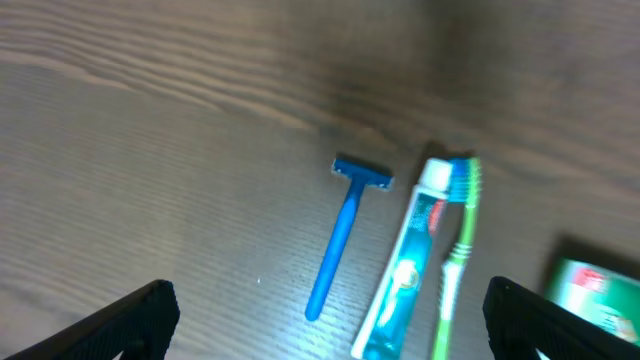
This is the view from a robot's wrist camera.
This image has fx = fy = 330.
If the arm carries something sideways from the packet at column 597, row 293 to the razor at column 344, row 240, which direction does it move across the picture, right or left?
Left.
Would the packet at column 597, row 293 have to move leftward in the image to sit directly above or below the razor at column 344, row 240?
Yes.
